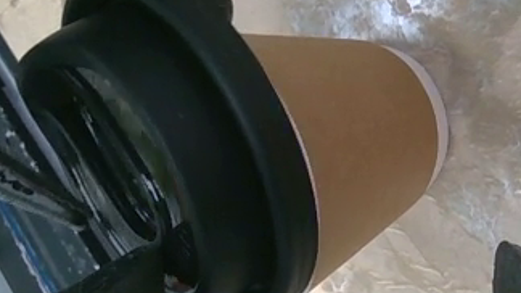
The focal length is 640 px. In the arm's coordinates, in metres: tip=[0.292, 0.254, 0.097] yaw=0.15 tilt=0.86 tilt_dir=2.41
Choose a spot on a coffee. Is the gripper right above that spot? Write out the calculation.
Coffee: pixel (354, 140)
Going straight down, the gripper lands at: (328, 258)
Offset right in the picture ≈ -0.002 m
Offset up in the picture ≈ 0.026 m
Picture right, in the arm's axes = (cos(yaw), sin(yaw)) = (cos(0.15), sin(0.15)) = (0.989, 0.149)
Picture up, in the arm's axes = (-sin(yaw), cos(yaw)) = (-0.149, 0.989)
Move = offset right * picture right + offset up * picture up = -0.002 * (0.989, 0.149) + 0.026 * (-0.149, 0.989) = (-0.006, 0.025) m
Target = tip + move = (0.292, 0.254) + (-0.006, 0.025) = (0.286, 0.279) m
Distance to move = sqrt((-0.006)^2 + 0.025^2) = 0.026 m
Lined up (within 0.02 m)? 0.026 >= 0.02, so no
